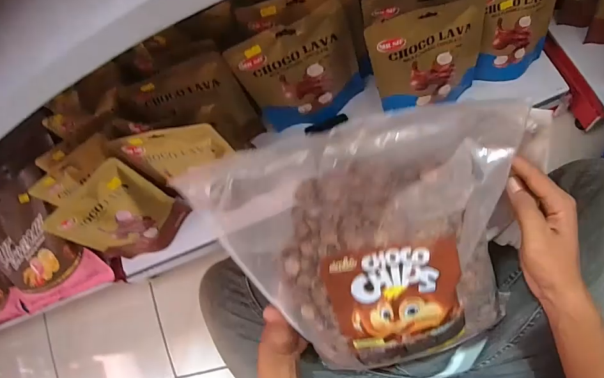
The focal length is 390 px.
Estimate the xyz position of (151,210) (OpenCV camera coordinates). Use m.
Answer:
(-0.242, 0.036, 0.598)

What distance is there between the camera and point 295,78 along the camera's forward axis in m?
0.55

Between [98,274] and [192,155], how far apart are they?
1.233ft

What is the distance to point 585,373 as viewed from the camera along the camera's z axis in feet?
0.99

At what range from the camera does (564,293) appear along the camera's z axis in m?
0.31

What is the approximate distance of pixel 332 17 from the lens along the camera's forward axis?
1.579 ft

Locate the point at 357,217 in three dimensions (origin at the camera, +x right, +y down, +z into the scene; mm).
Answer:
(51, 26, 361)

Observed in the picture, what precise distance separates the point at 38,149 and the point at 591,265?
2.904ft

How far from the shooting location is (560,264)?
11.98 inches

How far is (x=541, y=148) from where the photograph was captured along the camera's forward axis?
1.075ft

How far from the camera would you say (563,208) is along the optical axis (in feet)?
1.03

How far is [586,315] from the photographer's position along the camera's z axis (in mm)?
299

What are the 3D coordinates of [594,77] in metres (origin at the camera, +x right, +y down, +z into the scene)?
(0.551, -0.212, 0.575)

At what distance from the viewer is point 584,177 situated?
39.6 centimetres
